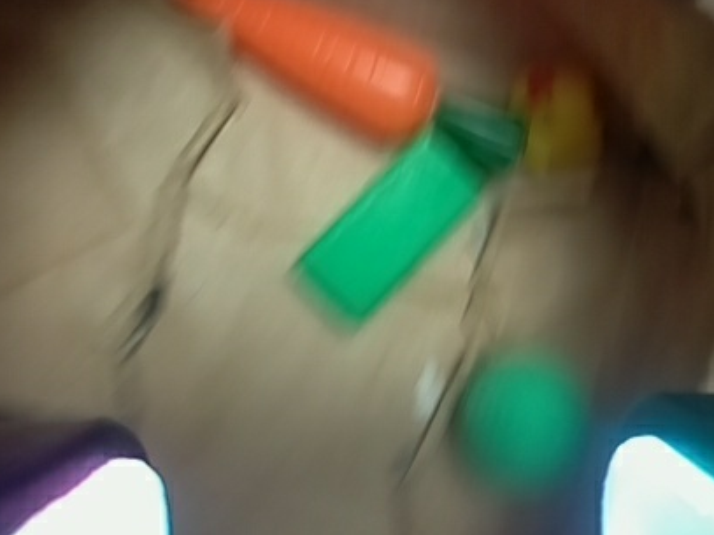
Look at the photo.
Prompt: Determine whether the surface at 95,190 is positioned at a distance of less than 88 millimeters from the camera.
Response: No.

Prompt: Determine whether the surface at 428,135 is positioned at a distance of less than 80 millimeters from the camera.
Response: No.

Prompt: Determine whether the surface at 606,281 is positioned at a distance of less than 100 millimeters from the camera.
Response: No.

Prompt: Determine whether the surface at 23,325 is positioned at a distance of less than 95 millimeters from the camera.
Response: No.

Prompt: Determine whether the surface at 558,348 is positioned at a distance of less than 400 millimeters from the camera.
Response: Yes.

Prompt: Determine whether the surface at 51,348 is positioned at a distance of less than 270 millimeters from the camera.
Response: Yes.

